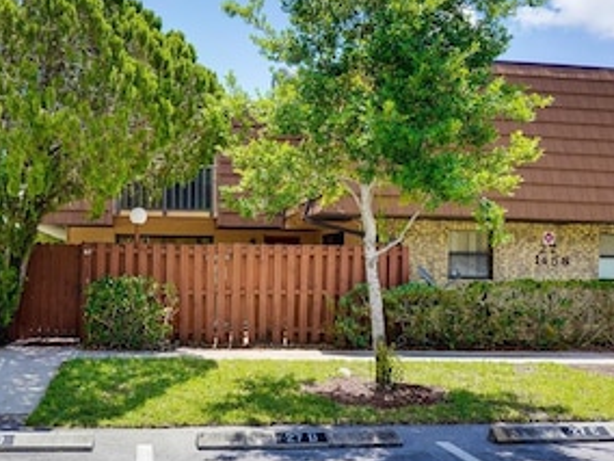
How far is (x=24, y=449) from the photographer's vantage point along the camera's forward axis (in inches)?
211

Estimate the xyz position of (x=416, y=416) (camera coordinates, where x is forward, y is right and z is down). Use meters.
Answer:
(7.12, 1.21, 2.16)

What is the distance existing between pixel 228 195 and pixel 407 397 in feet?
16.3

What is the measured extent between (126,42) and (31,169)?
9.28ft

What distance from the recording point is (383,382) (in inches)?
320

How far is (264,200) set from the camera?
9.30 m

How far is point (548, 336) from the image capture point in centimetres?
1282

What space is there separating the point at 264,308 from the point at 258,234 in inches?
217

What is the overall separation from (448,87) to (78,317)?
26.6 feet

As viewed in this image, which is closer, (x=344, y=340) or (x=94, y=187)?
(x=94, y=187)

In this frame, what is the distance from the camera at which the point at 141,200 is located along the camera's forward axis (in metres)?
15.8

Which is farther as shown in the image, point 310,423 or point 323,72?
point 323,72

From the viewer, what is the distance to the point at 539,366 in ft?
34.4

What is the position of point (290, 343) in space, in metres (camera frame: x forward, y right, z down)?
(12.12, -0.39, 2.28)

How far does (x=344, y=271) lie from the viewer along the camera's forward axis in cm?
1248

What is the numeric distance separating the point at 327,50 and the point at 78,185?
18.7 feet

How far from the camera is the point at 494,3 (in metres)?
8.24

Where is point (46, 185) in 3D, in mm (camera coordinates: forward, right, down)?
(10488, -4743, -827)

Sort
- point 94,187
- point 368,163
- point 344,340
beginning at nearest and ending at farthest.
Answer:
point 368,163
point 94,187
point 344,340

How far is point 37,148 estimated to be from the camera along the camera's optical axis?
30.9 feet

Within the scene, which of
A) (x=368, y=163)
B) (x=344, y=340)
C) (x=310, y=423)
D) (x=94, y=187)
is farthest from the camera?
(x=344, y=340)

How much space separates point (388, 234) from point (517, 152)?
5.40 m

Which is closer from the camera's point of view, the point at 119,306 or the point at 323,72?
the point at 323,72
